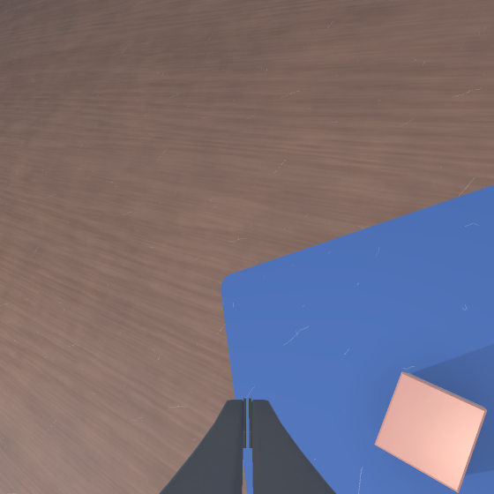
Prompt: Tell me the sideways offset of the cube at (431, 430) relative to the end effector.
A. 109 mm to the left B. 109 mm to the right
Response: B

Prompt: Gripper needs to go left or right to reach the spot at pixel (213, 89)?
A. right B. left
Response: B

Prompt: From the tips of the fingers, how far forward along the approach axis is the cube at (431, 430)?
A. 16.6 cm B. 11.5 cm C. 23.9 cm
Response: B

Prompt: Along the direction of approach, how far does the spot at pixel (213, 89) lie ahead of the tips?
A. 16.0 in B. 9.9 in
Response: A

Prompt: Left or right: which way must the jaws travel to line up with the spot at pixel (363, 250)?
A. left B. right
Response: B

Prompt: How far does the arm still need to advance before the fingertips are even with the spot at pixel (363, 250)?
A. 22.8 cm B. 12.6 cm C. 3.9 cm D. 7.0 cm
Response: A

